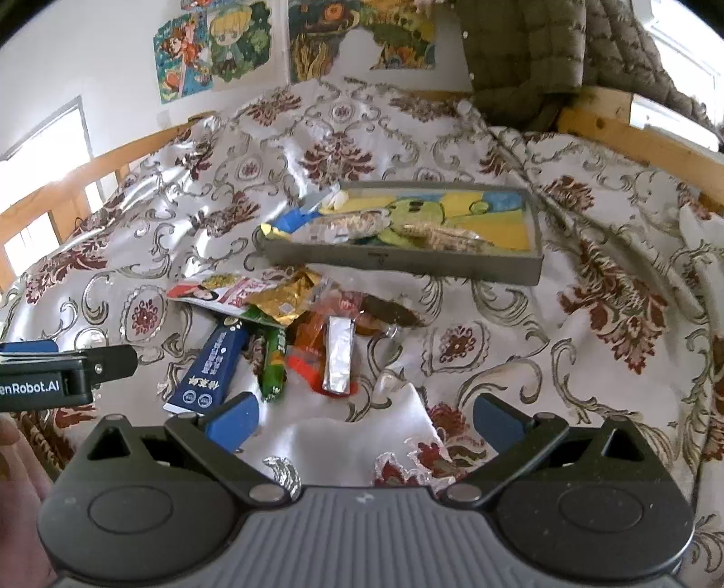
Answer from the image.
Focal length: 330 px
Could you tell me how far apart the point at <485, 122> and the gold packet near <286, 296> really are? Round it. about 79 cm
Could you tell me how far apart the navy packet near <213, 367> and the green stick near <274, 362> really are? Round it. about 5 cm
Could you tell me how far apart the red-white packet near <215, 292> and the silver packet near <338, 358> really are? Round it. about 16 cm
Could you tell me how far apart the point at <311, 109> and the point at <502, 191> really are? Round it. about 52 cm
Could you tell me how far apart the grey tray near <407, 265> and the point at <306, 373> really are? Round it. about 17 cm
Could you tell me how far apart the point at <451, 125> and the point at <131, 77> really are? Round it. about 129 cm
